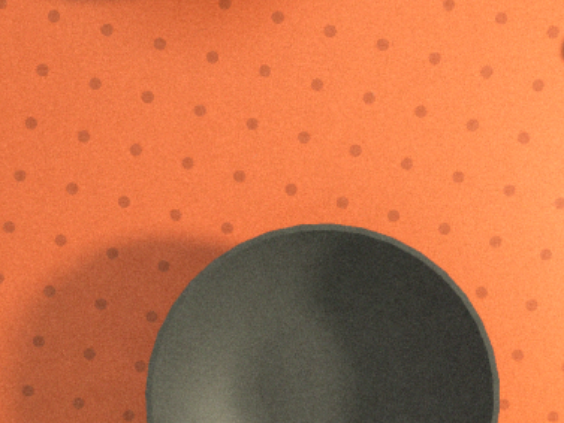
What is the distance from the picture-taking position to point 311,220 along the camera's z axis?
31.6 cm

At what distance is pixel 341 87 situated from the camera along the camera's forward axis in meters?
0.318

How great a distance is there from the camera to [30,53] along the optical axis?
330mm

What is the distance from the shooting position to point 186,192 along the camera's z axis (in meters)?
0.321

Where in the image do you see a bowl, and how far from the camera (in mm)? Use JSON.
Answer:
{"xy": [322, 396], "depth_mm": 307}

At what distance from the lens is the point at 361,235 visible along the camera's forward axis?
10.66 inches

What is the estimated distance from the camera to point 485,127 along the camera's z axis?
311 mm

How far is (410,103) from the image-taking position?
0.315 metres
